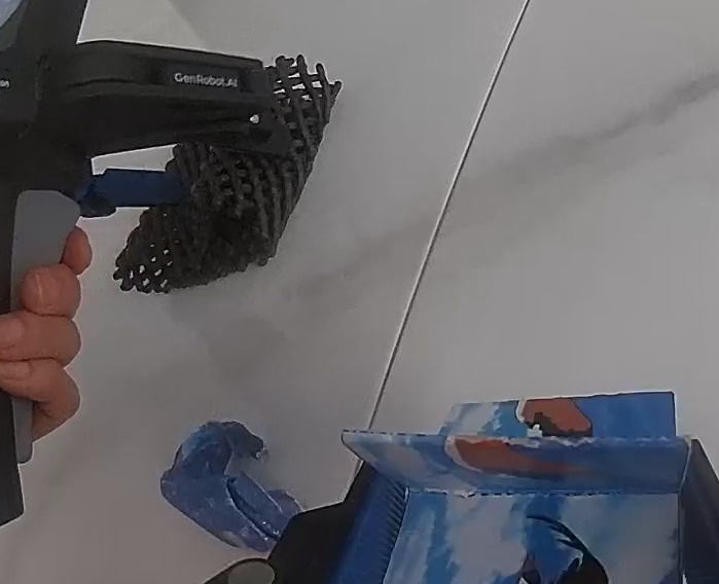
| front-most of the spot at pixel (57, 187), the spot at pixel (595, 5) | spot at pixel (57, 187) |
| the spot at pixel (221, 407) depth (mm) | 259 |
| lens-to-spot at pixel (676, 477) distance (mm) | 90 |
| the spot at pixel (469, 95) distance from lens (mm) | 277 |
